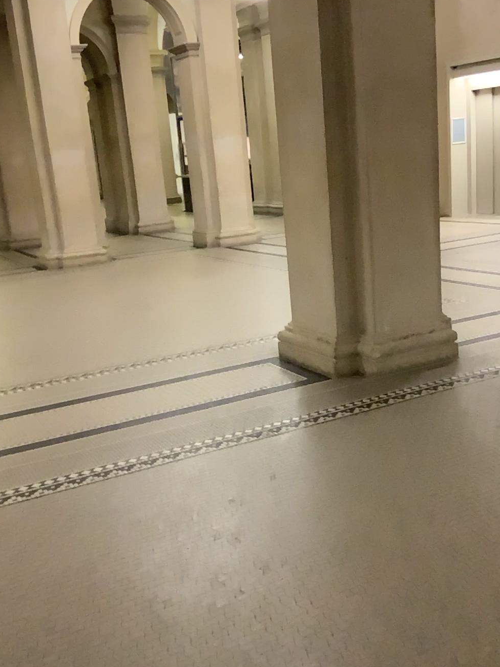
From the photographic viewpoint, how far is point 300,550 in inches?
122

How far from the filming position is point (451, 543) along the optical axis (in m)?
3.04

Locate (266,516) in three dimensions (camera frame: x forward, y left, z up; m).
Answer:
(3.42, -0.07, -0.77)

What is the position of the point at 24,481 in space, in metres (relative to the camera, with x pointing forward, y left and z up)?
(4.05, 1.11, -0.74)

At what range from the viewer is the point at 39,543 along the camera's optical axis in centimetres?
337

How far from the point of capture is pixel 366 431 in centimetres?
432

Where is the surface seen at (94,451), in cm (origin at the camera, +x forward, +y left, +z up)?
(441, 84, -64)

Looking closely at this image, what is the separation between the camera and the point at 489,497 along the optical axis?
11.1 ft

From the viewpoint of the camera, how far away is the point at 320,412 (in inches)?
186

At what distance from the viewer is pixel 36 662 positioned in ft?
8.38

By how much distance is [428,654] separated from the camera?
94.4 inches

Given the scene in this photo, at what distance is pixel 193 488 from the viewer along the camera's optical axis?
3.78 m
